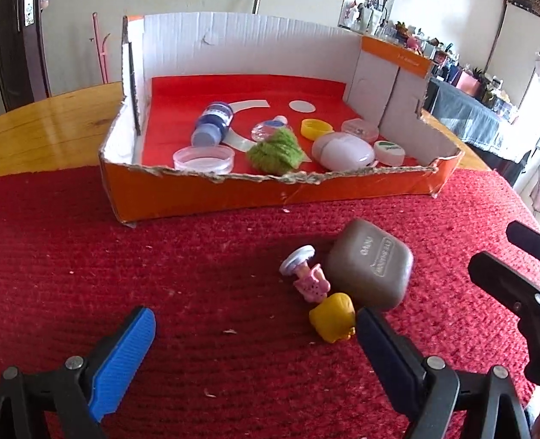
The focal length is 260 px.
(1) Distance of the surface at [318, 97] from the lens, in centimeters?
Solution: 33.4 centimeters
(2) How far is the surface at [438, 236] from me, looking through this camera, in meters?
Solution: 0.187 meters
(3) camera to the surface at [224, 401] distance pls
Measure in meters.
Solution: 0.091 meters
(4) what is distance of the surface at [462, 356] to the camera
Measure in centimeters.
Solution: 11.6 centimeters
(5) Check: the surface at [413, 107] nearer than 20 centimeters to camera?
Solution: No
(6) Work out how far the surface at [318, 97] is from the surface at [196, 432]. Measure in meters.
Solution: 0.374 meters
